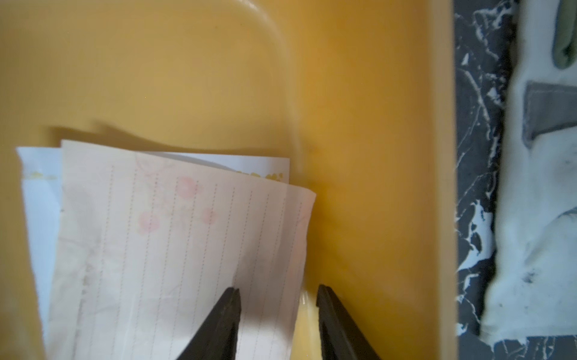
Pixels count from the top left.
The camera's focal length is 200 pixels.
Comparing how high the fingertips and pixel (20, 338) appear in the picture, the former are higher.
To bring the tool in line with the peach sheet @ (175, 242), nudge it left.
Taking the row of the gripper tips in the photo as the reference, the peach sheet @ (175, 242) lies above it.
